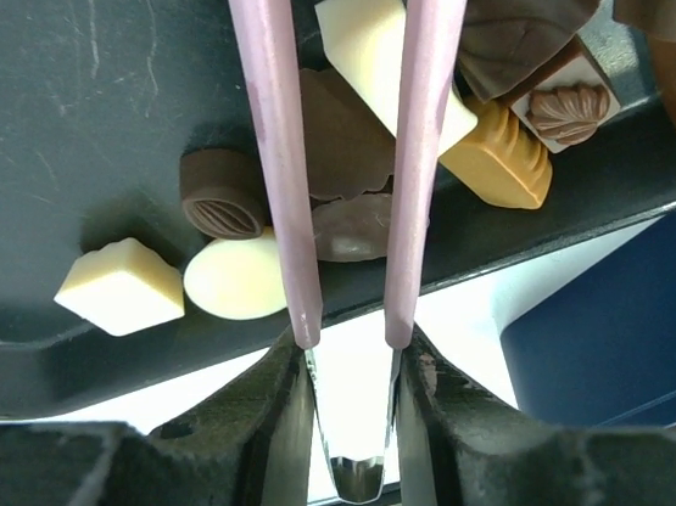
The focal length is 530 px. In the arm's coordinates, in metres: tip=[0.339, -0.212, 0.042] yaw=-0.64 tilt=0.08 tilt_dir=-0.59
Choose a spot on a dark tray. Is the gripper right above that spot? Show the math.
Dark tray: pixel (14, 140)
Spot straight below the gripper: (354, 320)
Offset right in the picture ≈ -0.080 m
Offset up in the picture ≈ 0.049 m
Picture right, in the arm's axes = (cos(yaw), sin(yaw)) = (cos(-0.64), sin(-0.64)) = (0.802, -0.597)
Picture up, in the arm's axes = (-sin(yaw), cos(yaw)) = (0.597, 0.802)
Move = offset right · picture right + offset up · picture up = -0.080 · (0.802, -0.597) + 0.049 · (0.597, 0.802) = (-0.035, 0.087) m
Target = tip + move = (0.339, -0.212) + (-0.035, 0.087) = (0.304, -0.125) m
Distance to move = √((-0.035)² + 0.087²) = 0.094 m
Lined up (within 0.02 m)? 0.094 ≥ 0.02, so no
